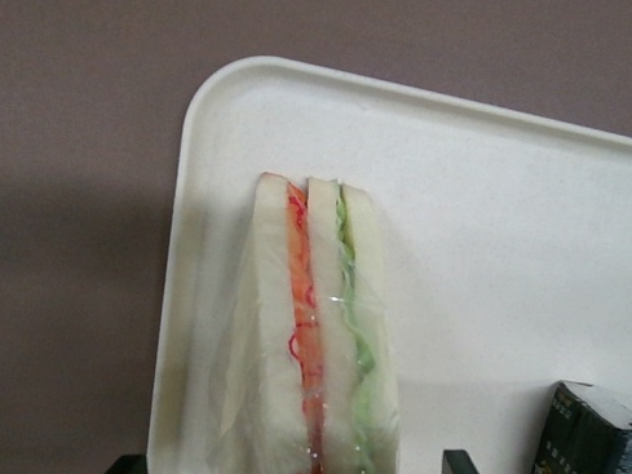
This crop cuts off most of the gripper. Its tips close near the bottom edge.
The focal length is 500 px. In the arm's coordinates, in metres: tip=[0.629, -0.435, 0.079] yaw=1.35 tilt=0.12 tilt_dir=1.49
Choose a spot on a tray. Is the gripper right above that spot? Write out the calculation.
Tray: at (531, 225)
Spot straight below the gripper: (329, 454)
Gap right in the picture ≈ 0.100 m
Gap up in the picture ≈ 0.072 m
Picture right, in the arm's axes = (cos(yaw), sin(yaw)) = (cos(1.35), sin(1.35)) = (0.219, 0.976)
Picture up, in the arm's axes = (-sin(yaw), cos(yaw)) = (-0.976, 0.219)
Move = gap right · picture right + gap up · picture up = 0.100 · (0.219, 0.976) + 0.072 · (-0.976, 0.219) = (-0.048, 0.113) m
New position = tip + move = (0.629, -0.435) + (-0.048, 0.113) = (0.581, -0.322) m
Length of the move = √((-0.048)² + 0.113²) = 0.123 m
Lined up (within 0.02 m)? 0.123 ≥ 0.02, so no
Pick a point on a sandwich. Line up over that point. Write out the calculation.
Sandwich: at (318, 406)
Spot straight below the gripper: (329, 454)
Gap right in the picture ≈ -0.004 m
Gap up in the picture ≈ 0.023 m
Picture right, in the arm's axes = (cos(yaw), sin(yaw)) = (cos(1.35), sin(1.35)) = (0.219, 0.976)
Picture up, in the arm's axes = (-sin(yaw), cos(yaw)) = (-0.976, 0.219)
Move = gap right · picture right + gap up · picture up = -0.004 · (0.219, 0.976) + 0.023 · (-0.976, 0.219) = (-0.023, 0.001) m
New position = tip + move = (0.629, -0.435) + (-0.023, 0.001) = (0.606, -0.434) m
Length of the move = √((-0.023)² + 0.001²) = 0.023 m
Lined up already (within 0.02 m)? 0.023 ≥ 0.02, so no
